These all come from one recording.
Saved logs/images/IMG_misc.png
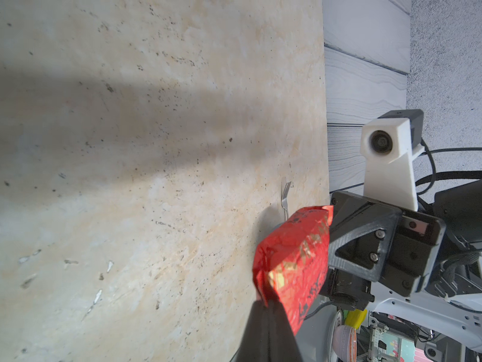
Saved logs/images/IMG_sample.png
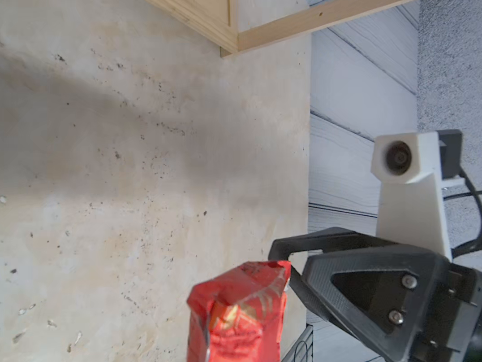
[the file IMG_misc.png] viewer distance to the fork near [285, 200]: 0.405 meters
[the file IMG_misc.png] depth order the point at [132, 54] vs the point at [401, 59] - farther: the point at [401, 59]
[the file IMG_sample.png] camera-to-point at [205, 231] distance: 0.341 meters
